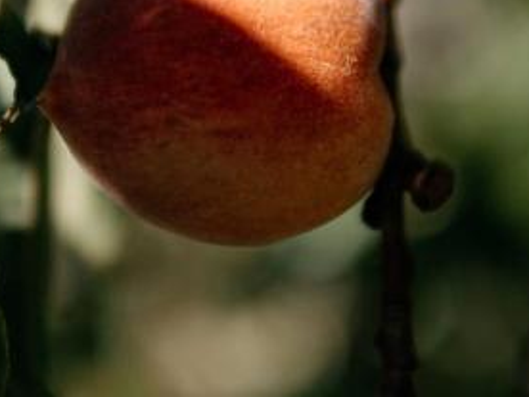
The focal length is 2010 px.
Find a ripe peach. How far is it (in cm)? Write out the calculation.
Position in the image: (225, 77)
Edges: (68, 27), (390, 131)
Size in the image = √((390 − 68)² + (131 − 27)²) = 338 px
Physical size ≈ 6.4 cm
Distance = focal length × physical size / size in the image = 2010 × 6.4 / 338 = 38.1 cm
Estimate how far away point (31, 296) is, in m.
0.423
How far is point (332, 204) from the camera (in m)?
0.386
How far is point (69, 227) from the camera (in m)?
0.480
